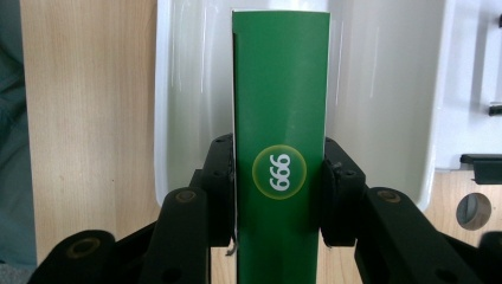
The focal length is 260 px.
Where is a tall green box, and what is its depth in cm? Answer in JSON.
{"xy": [281, 38], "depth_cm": 7.6}
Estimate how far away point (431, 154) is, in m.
0.169
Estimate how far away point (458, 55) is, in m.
0.272
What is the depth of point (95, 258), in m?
0.052
